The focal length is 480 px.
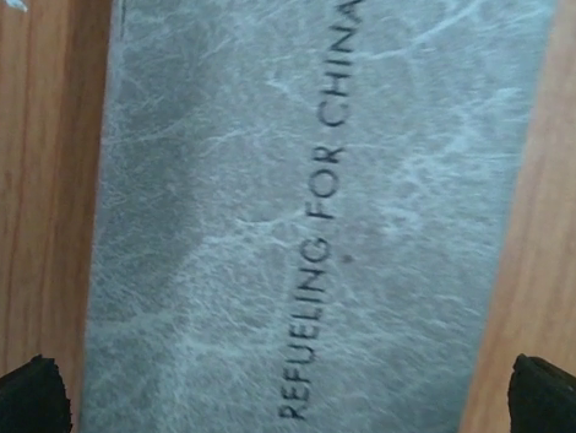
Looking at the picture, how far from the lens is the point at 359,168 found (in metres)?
0.073

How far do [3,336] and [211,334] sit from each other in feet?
0.212

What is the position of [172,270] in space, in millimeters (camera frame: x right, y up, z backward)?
(-18, -8, -74)

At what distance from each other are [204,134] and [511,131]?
4.7 cm

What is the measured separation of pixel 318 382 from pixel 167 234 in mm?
34

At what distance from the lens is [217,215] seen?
2.87 inches

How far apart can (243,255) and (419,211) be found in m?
0.028

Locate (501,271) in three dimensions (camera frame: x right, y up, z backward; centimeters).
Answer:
(5.1, -1.3, -11.4)

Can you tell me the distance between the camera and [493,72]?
0.235 ft

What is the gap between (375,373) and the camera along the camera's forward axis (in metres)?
0.079

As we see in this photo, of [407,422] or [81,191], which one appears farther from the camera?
[81,191]

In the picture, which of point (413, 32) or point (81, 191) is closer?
point (413, 32)

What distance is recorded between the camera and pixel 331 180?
73mm

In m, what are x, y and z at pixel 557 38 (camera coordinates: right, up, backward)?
(0.059, 0.039, -0.105)

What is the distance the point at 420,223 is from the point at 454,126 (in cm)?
1.5

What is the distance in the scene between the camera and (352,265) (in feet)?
0.247

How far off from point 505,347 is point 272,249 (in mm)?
76

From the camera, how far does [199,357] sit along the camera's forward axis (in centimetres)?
7.7

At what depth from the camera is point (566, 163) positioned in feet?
0.362

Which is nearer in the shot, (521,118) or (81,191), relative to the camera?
(521,118)

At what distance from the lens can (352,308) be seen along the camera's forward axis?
7.7 centimetres
